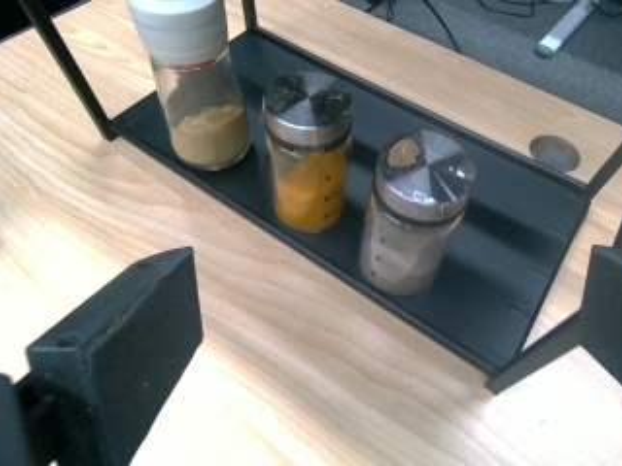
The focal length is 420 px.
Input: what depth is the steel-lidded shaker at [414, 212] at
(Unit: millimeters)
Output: 226 millimeters
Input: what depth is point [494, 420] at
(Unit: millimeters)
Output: 264 millimeters
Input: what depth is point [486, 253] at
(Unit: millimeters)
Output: 326 millimeters
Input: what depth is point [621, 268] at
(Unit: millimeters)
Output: 77 millimeters
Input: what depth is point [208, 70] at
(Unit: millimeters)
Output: 300 millimeters
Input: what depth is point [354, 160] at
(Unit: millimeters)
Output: 385 millimeters
